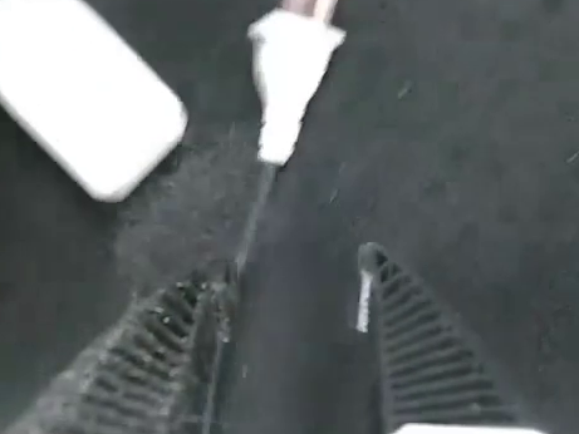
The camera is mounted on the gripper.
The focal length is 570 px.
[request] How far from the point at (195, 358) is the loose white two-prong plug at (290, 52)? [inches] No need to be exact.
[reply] 4 inches
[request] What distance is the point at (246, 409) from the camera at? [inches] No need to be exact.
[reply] 7 inches
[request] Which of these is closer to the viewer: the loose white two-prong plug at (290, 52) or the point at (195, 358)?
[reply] The point at (195, 358)
